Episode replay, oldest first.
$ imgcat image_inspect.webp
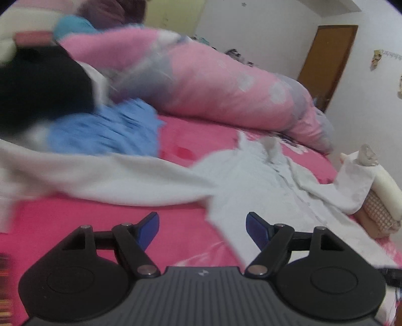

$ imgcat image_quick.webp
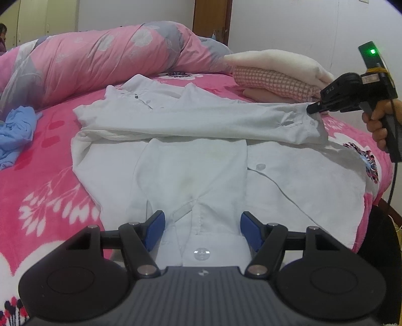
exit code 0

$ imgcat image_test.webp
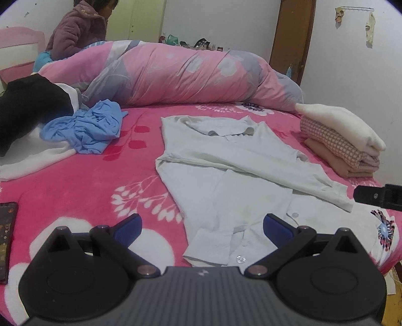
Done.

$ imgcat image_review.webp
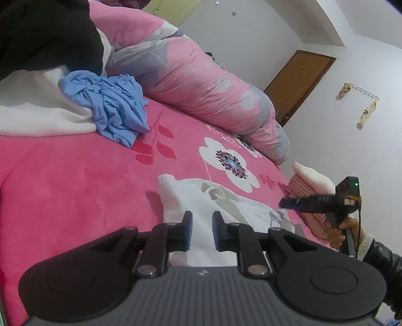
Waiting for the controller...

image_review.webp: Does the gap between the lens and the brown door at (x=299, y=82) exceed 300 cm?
no

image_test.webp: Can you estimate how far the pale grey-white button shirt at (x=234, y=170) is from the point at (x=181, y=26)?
Estimated: 242.0 cm.

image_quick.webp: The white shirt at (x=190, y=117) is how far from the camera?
28.3 cm, roughly.

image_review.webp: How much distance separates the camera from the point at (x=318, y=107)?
The depth is 170.4 cm.

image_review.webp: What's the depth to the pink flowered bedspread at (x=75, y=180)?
Close to 16.6 cm.

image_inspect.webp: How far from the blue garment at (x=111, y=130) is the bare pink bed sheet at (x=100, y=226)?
Around 17.0 cm.

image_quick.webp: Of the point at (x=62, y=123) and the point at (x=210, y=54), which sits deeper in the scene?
The more distant is the point at (x=210, y=54).

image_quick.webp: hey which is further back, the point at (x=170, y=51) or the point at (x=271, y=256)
The point at (x=170, y=51) sits farther back.

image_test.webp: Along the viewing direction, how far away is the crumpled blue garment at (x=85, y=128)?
I'd say 36.5 cm.

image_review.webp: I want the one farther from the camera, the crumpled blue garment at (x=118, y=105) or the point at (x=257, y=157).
Farther: the point at (x=257, y=157)

